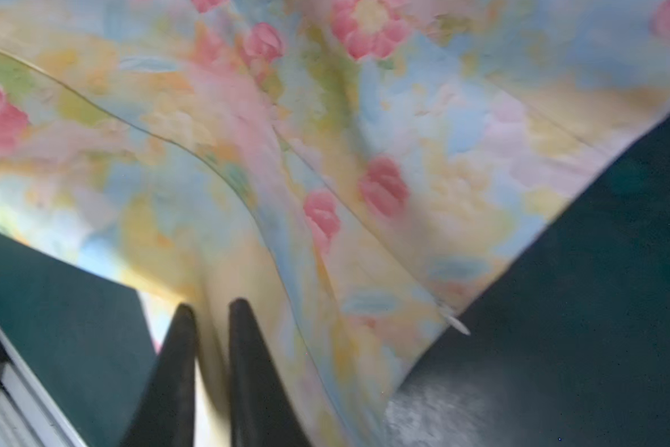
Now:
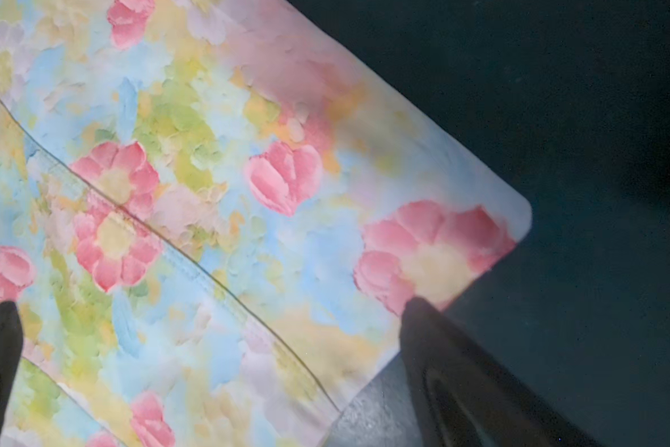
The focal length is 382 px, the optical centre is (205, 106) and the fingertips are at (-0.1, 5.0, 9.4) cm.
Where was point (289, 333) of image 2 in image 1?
[544, 102]
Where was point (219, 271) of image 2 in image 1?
[468, 54]
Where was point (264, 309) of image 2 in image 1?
[517, 84]
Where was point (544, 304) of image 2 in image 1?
out of view
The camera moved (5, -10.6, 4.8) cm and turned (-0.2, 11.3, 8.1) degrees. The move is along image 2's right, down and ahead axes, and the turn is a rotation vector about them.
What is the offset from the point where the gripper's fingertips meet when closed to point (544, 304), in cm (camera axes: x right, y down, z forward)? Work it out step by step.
In image 1: out of view, so can't triangulate
Depth ≈ 14.1 cm
Right of the camera ≈ 12.5 cm
Down from the camera ≈ 6.9 cm
From the fingertips = (right, down, depth) - fingertips = (12.5, 6.9, 14.1) - (-0.1, 5.0, 9.4) = (12.6, 1.9, 4.7) cm
Is that point where the fingertips would close? no
